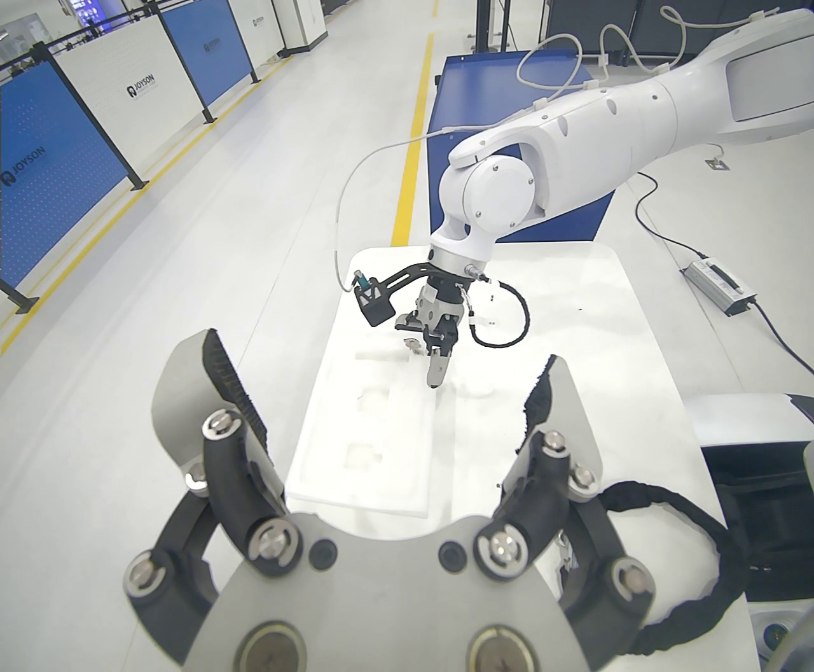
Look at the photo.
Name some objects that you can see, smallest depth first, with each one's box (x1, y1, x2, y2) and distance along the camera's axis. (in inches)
- white foam tray: [286, 309, 436, 517], 17.9 in
- blue partition panel: [426, 50, 612, 242], 30.1 in
- white partition panel: [56, 17, 202, 169], 99.1 in
- blue partition panel: [164, 0, 251, 105], 128.4 in
- white partition panel: [229, 0, 284, 68], 160.8 in

